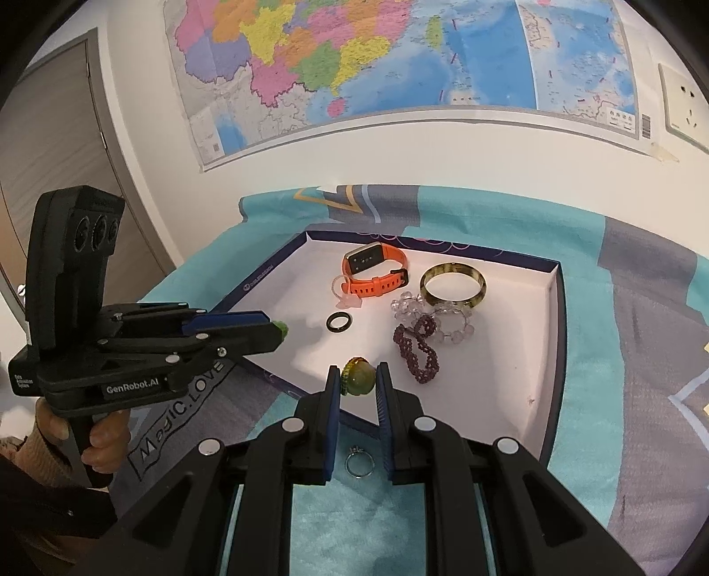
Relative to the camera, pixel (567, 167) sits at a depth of 0.211 meters.
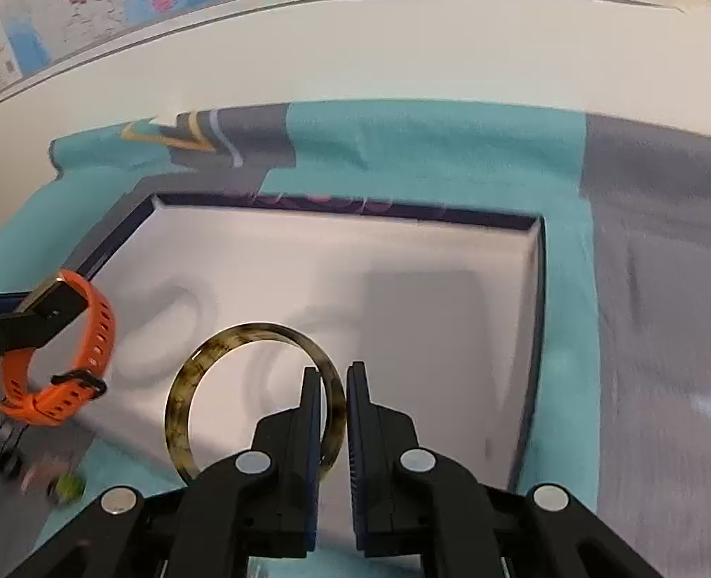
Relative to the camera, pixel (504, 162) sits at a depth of 0.315 meters.
